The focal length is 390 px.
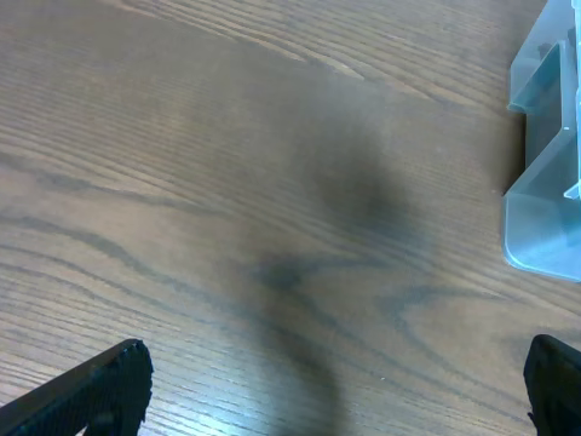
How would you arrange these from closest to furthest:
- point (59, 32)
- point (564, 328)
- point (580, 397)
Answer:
point (580, 397), point (564, 328), point (59, 32)

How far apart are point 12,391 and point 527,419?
37.5 centimetres

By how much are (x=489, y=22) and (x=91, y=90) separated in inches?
16.91

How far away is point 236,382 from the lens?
0.293 metres

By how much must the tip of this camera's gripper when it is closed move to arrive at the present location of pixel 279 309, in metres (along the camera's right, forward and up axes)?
(-0.017, 0.218, -0.038)

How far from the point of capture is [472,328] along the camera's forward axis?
0.307 m

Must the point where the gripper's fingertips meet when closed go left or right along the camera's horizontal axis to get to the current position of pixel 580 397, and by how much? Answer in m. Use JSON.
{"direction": "right", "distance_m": 0.046}

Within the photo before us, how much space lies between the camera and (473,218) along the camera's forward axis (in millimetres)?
343

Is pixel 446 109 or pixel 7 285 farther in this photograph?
pixel 446 109

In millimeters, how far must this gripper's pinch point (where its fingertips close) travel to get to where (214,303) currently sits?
231

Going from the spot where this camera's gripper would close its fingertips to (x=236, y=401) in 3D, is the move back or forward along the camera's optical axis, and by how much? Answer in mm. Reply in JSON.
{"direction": "forward", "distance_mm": 194}

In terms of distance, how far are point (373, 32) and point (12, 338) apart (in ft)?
1.398

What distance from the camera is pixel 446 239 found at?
0.335 metres

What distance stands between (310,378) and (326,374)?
0.012m

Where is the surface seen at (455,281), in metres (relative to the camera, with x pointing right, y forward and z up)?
(0.140, 0.321, -0.054)

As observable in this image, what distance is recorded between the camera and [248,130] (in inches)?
14.60

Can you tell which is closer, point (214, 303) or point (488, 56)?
point (214, 303)

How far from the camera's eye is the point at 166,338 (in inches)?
11.98

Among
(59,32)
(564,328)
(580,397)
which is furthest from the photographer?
(59,32)

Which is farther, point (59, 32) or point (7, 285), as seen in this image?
point (59, 32)

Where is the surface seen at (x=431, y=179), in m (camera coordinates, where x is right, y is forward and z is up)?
(0.132, 0.356, 0.036)

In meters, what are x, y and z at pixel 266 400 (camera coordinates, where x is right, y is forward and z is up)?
(-0.017, 0.289, -0.133)

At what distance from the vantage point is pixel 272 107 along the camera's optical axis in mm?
381

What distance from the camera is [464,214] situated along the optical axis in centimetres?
34.3

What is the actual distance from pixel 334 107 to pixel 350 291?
0.591 feet

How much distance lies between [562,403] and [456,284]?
0.261 metres

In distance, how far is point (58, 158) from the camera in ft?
1.169
